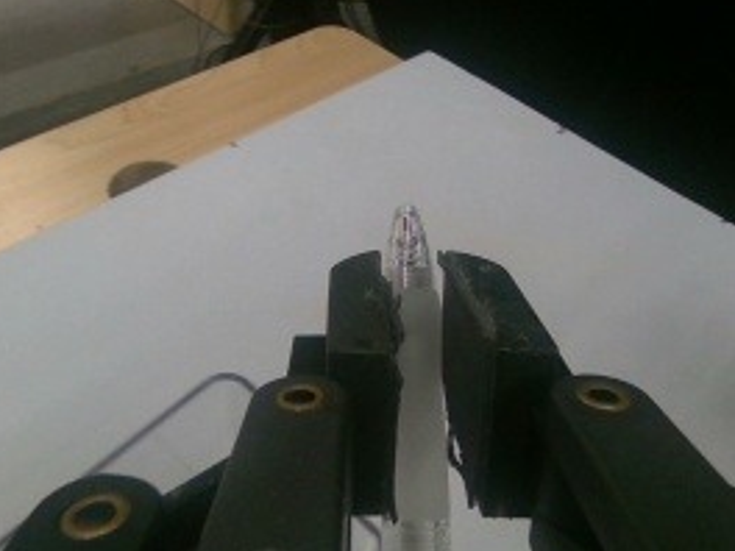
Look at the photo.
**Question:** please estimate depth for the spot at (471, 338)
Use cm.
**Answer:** Approx. 8.6 centimetres.

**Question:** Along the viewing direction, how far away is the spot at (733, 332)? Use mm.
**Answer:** Approx. 331 millimetres.

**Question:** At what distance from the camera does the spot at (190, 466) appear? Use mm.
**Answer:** Approx. 240 millimetres.

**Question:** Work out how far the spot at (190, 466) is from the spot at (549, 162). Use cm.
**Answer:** Approx. 30.0 centimetres.

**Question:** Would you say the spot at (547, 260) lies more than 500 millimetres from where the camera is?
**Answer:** Nope.

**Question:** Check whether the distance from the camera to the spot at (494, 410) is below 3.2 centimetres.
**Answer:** Nope.

